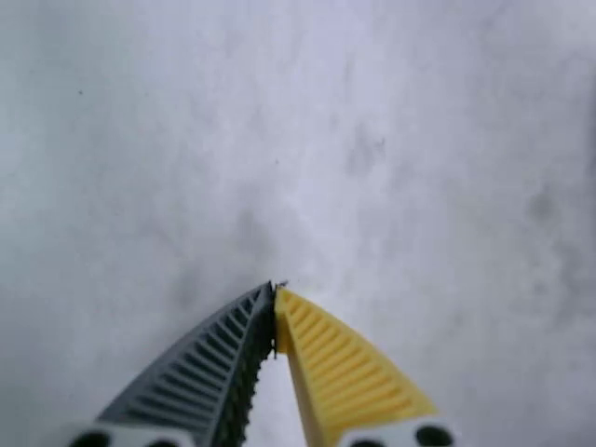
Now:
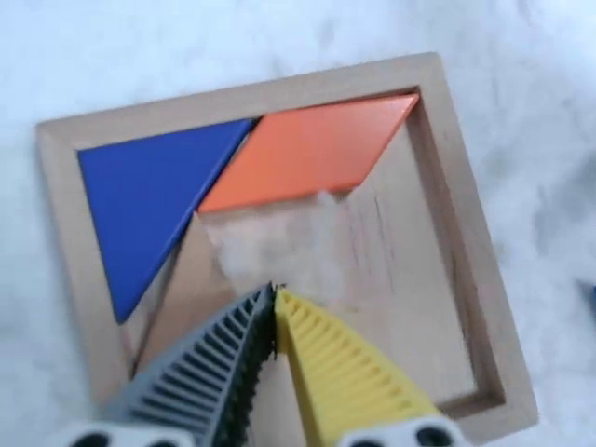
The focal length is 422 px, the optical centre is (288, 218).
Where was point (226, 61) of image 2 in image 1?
out of view
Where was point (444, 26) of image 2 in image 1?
out of view
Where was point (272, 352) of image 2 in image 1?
moved
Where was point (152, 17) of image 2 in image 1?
out of view
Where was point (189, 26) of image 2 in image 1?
out of view
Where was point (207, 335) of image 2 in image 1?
on the gripper
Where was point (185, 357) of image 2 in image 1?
on the gripper
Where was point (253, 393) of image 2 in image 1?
on the gripper
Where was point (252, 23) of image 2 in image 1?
out of view
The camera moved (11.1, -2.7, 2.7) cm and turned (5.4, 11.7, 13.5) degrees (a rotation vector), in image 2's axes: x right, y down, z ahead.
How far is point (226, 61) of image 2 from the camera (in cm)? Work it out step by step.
Match in image 1: out of view, so can't triangulate
Depth by eye ~ 12.1 cm
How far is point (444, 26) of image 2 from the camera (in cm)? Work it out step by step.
Match in image 1: out of view, so can't triangulate
Depth by eye ~ 13.0 cm
